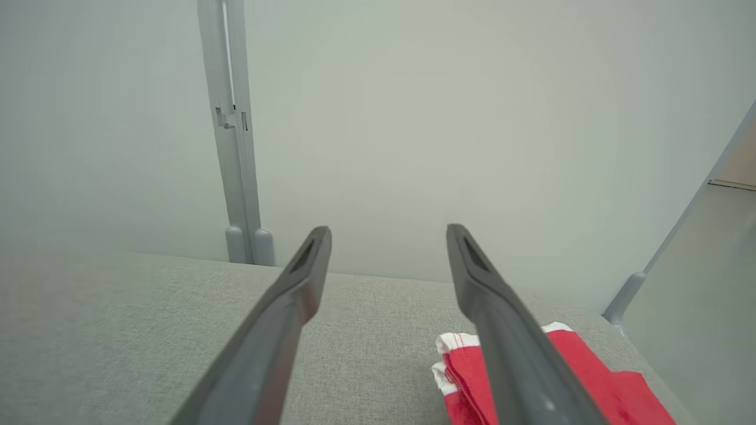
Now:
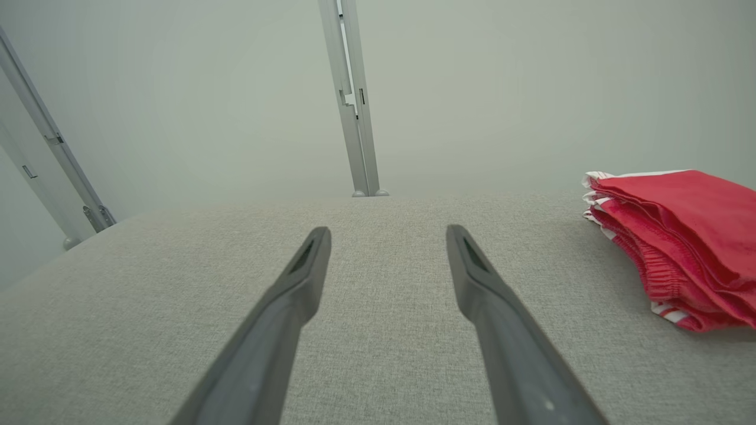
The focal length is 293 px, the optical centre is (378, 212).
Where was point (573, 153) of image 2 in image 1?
[465, 224]
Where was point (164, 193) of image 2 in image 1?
out of view
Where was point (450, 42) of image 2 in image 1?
[353, 85]
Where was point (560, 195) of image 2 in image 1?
[429, 307]
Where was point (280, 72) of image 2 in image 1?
[139, 67]
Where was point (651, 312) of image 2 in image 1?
out of view
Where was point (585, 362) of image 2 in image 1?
out of view
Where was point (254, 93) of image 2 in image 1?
[102, 85]
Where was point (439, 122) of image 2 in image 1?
[333, 168]
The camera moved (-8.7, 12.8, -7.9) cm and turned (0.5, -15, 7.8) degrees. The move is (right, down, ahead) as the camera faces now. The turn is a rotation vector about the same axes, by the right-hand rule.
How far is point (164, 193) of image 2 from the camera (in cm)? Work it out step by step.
Match in image 1: out of view, so can't triangulate
Depth ≈ 96.4 cm
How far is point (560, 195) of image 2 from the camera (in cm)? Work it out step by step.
Match in image 1: (429, 307)
Lens distortion: small
Corrected for the turn = (429, 307) rotated by (-0.5, 15, -7.8) degrees = (528, 305)
Shift in y = 305 − 195 = 110 px
Pixels from centre = 305 − 212 = 93 px
Depth = (focal length × move down − pixels from centre × move ahead) ÷ shift = (293 × 12.8 − 93 × (-7.9)) ÷ 110 = (3750.4 − (-734.7)) ÷ 110 = 4485.1 ÷ 110 = 40.8 cm
